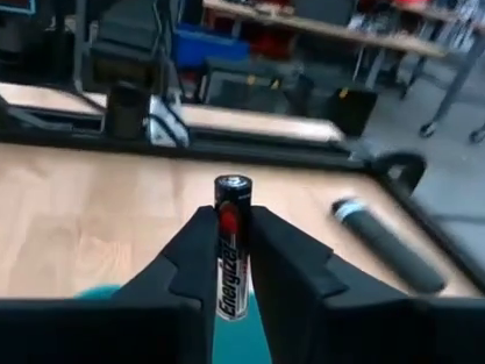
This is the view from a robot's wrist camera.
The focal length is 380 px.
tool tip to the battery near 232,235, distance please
0.3 in
